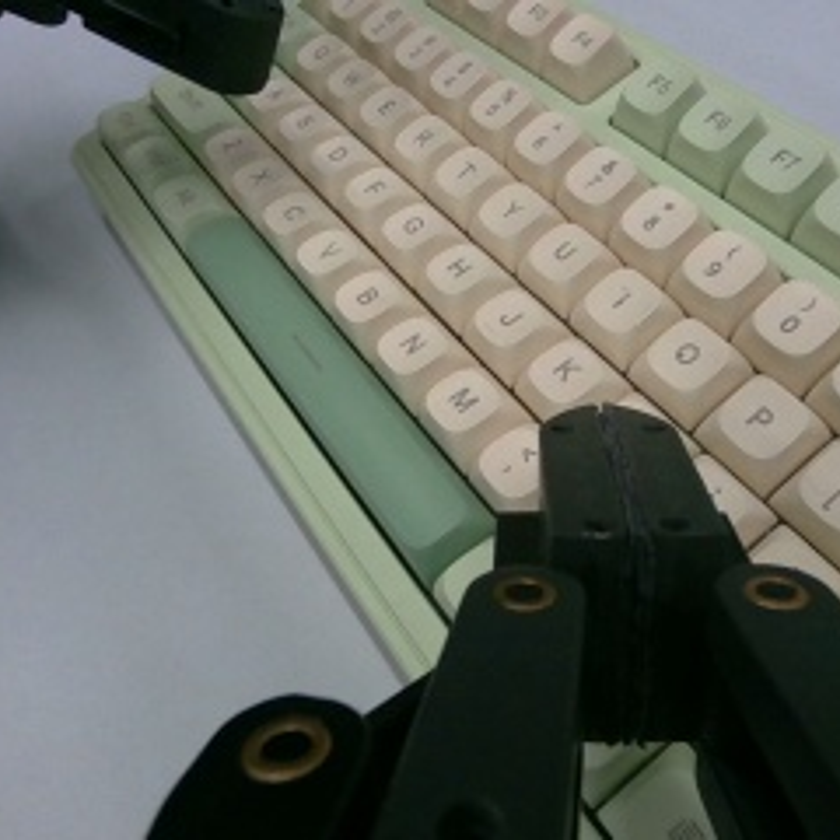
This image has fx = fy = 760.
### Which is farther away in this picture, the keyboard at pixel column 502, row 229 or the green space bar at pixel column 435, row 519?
the keyboard

